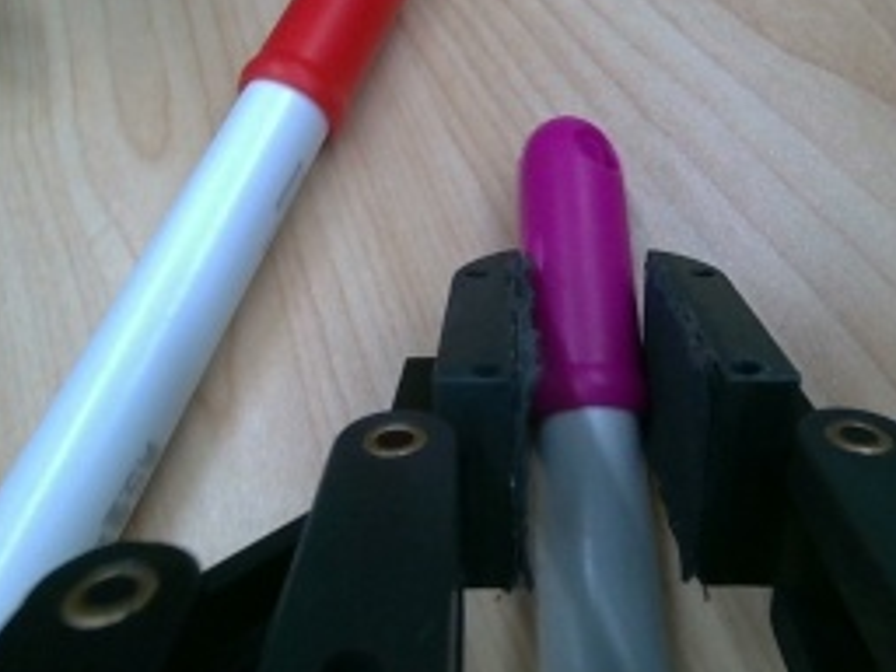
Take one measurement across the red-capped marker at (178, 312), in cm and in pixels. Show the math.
Real span ≈ 1.4 cm
Endpoints: (129, 283), (219, 337)
Span in pixels = √((219 - 129)² + (337 - 283)²) = 105 px
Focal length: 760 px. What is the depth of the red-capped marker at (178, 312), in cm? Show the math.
Distance = focal length × real span / span in pixels = 760 × 1.4 / 105 = 10.1 cm
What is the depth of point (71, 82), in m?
0.136
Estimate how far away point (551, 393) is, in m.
0.084
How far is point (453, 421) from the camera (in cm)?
6.8
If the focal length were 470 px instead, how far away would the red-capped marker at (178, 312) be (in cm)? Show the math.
Distance = focal length × real span / span in pixels = 470 × 1.4 / 105 = 6.3 cm
